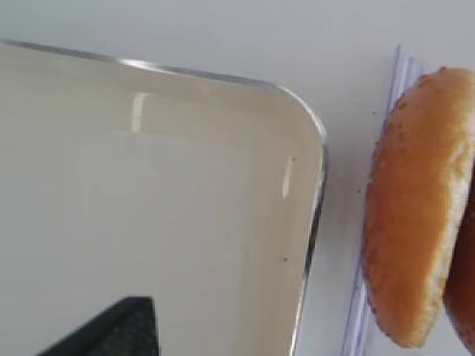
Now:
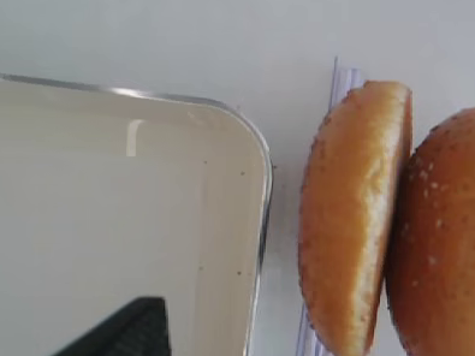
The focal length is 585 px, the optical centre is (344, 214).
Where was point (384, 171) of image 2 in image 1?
[468, 155]
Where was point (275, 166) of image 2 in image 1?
[329, 153]
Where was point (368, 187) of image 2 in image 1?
[451, 170]
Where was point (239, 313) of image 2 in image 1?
[283, 299]
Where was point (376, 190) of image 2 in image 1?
[460, 174]
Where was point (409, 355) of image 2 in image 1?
[467, 345]
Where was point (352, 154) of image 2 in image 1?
[434, 137]
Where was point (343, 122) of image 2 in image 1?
[420, 105]
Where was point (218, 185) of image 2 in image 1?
[268, 170]
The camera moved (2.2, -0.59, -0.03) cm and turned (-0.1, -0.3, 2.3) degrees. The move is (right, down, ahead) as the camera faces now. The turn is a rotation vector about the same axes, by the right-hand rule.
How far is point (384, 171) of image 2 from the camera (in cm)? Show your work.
Match in image 1: (468, 155)
Lens distortion: small
With the camera's turn undone = (468, 155) rotated by (0.1, 0.3, -2.3) degrees = (469, 149)
Disparity in x = 469 - 384 = 85 px
Pixels from centre = 469 - 344 = 125 px
Depth = (focal length × move right - pixels from centre × move ahead) / disparity = (585 × 2.2 - 125 × (-0.03)) / 85 = (1287 - (-3.75)) / 85 = 1290.75 / 85 = 15.2 cm
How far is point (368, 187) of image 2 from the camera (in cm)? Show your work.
Match in image 1: (451, 170)
Lens distortion: small
With the camera's turn undone = (451, 170) rotated by (0.1, 0.3, -2.3) degrees = (452, 165)
Disparity in x = 452 - 368 = 84 px
Pixels from centre = 452 - 344 = 108 px
Depth = (focal length × move right - pixels from centre × move ahead) / disparity = (585 × 2.2 - 108 × (-0.03)) / 84 = (1287 - (-3.24)) / 84 = 1290.24 / 84 = 15.4 cm
